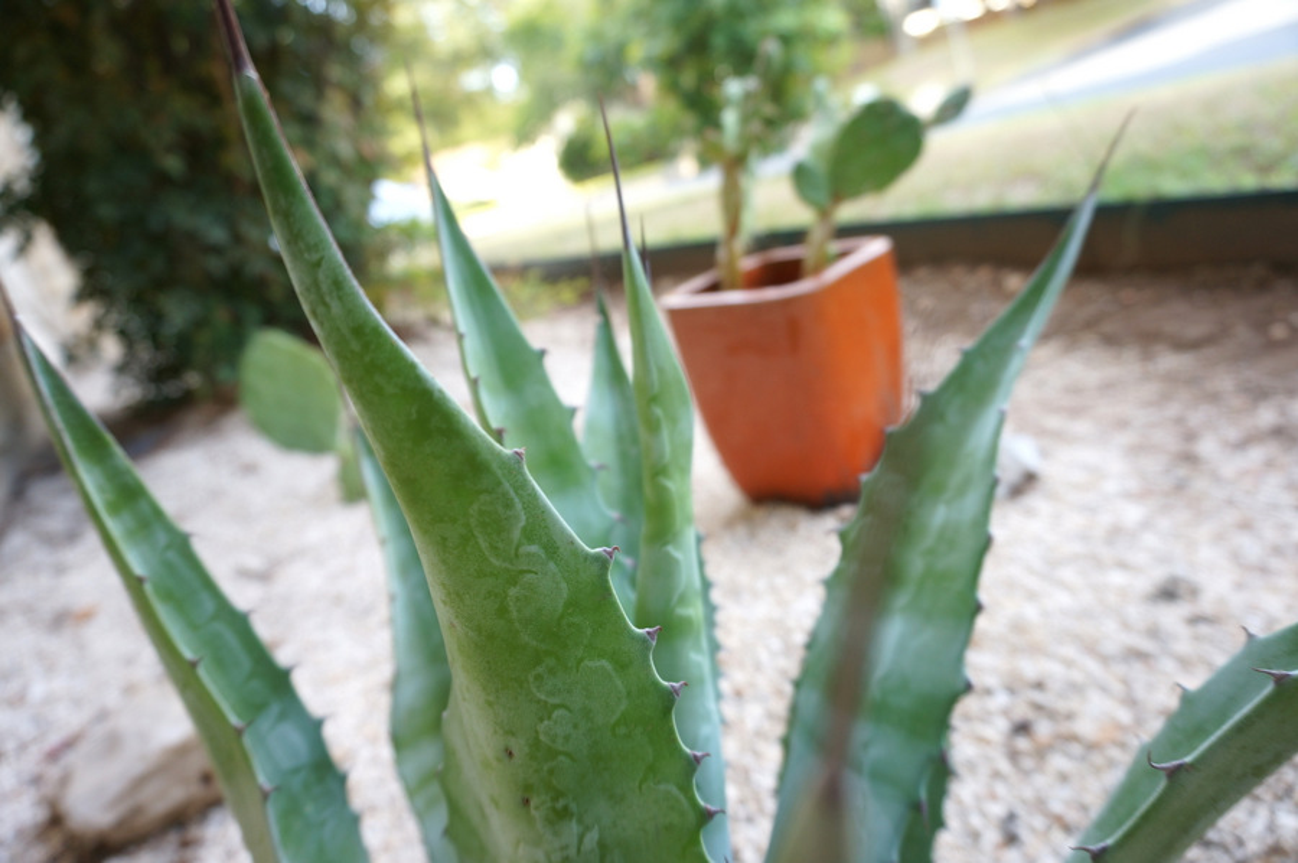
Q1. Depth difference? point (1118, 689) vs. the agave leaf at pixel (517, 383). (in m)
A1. 0.3

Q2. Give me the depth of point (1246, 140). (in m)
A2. 1.5

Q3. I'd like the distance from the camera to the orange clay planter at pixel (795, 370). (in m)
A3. 1.3

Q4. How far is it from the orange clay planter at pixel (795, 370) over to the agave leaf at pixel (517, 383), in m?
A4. 0.7

